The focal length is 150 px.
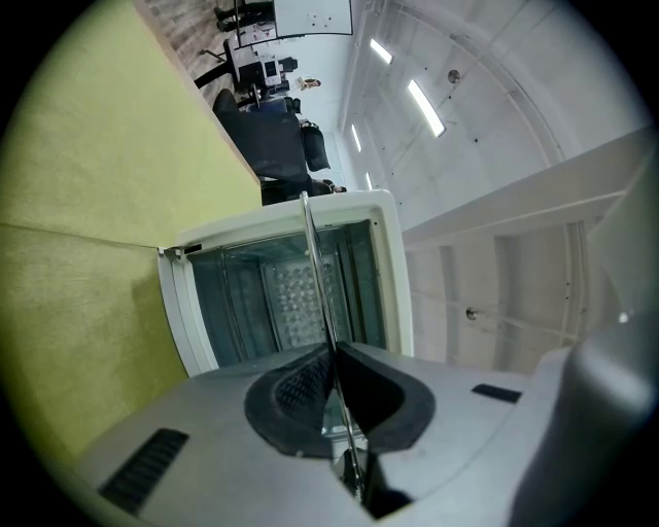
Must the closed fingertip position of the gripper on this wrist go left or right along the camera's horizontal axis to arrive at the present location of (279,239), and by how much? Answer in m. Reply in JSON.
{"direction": "left", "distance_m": 0.067}

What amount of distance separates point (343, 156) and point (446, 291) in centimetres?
529.0

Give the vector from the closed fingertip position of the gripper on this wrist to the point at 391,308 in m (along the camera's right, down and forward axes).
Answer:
(0.055, -0.009, 0.044)

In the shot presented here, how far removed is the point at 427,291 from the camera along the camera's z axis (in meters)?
3.620

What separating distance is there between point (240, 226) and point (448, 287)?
3.908m

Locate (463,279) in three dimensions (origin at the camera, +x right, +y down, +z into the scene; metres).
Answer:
(2.600, 0.266, 2.521)

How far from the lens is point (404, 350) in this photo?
0.499 feet

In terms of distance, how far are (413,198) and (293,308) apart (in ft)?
13.350

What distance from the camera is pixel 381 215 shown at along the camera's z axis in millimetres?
148

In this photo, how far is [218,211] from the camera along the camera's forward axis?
0.866ft

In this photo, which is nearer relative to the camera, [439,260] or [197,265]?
[197,265]

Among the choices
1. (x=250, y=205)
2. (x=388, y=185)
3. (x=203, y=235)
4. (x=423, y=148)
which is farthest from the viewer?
(x=388, y=185)

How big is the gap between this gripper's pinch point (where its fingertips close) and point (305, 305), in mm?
303

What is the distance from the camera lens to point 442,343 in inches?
126.11

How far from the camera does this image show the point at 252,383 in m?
0.054

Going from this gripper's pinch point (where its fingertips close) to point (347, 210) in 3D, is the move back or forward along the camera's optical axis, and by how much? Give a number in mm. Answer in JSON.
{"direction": "forward", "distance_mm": 37}

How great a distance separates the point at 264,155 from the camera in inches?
28.84

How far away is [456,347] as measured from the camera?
2.761m

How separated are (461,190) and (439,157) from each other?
83.1 cm

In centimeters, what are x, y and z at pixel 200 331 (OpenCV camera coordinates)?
(-15.1, 7.6, 14.1)

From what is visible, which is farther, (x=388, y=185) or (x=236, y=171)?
(x=388, y=185)

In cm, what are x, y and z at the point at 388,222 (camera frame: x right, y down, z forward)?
(5.7, -4.3, 14.7)

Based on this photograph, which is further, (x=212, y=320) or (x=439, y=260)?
(x=439, y=260)

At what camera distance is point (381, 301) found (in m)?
0.163

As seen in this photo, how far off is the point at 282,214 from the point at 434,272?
4.030 meters

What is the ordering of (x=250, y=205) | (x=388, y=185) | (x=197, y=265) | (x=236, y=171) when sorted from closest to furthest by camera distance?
(x=197, y=265) < (x=236, y=171) < (x=250, y=205) < (x=388, y=185)

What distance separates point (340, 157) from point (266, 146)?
205.19 inches
